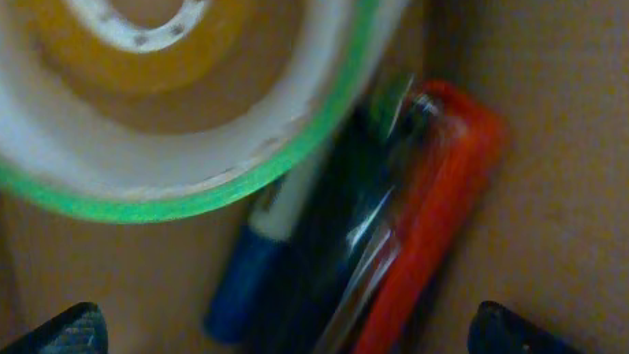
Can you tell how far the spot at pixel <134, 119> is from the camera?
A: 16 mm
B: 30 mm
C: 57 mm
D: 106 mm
D: 106 mm

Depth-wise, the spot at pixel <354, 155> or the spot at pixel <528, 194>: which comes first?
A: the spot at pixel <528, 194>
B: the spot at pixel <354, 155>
A: the spot at pixel <528, 194>

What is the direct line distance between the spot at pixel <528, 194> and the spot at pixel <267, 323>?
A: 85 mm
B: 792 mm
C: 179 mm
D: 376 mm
A: 85 mm

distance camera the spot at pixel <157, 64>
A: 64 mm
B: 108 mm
B: 108 mm

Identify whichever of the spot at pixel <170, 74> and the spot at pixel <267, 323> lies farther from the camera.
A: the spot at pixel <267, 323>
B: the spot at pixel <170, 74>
A: the spot at pixel <267, 323>

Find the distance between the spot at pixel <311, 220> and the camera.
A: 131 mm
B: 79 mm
A: 131 mm

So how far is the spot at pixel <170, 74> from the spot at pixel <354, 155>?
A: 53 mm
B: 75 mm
A: 53 mm

